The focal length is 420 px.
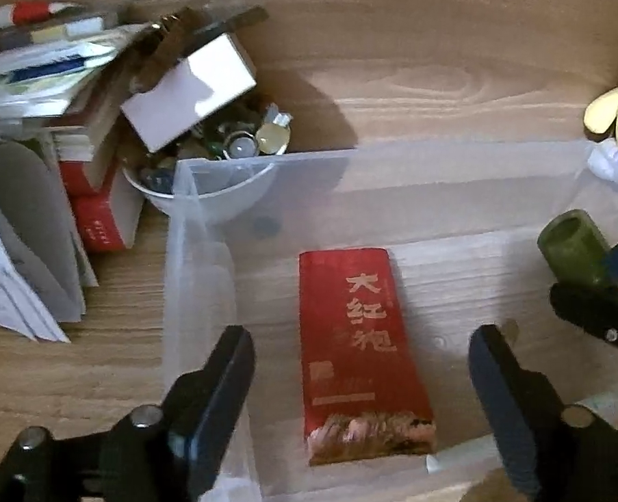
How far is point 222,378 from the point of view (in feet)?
0.312

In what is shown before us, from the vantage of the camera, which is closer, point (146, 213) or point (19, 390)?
point (19, 390)

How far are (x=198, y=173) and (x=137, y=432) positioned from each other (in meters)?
0.148

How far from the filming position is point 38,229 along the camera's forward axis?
183 millimetres

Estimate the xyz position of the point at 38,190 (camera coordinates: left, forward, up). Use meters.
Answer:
(0.137, 0.178, 0.028)

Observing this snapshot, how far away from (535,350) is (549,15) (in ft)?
0.824

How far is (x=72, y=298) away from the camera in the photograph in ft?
0.718

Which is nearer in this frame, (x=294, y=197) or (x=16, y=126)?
(x=16, y=126)

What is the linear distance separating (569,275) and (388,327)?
0.384 feet

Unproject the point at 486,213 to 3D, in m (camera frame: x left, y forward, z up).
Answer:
(-0.115, 0.255, 0.024)

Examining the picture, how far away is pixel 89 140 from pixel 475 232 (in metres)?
0.243

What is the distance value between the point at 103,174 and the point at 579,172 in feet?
0.988

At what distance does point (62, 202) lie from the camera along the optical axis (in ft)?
0.659

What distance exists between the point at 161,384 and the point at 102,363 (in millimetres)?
39

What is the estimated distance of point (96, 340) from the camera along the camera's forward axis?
22.0 centimetres

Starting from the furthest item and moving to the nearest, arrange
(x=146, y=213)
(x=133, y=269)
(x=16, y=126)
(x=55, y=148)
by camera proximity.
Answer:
(x=146, y=213)
(x=133, y=269)
(x=55, y=148)
(x=16, y=126)

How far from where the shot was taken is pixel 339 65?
0.919 ft

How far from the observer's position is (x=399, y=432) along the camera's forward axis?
0.524ft

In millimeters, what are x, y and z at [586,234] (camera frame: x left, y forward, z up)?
(-167, 215, 8)

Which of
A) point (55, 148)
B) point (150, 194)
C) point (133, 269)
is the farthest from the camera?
point (133, 269)

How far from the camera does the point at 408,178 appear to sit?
0.733 ft

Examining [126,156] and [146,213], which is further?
[146,213]

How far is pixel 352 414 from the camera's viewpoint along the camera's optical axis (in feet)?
0.537
